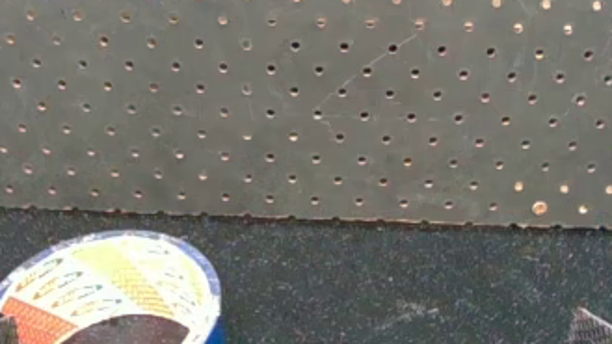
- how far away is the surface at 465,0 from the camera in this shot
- 31.1 centimetres
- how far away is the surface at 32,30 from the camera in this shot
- 32.2 centimetres
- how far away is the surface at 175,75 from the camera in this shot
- 33.0 centimetres
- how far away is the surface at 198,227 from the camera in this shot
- 35.6 centimetres
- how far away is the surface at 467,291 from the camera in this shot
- 31.9 centimetres
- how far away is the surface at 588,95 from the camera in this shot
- 33.0 centimetres
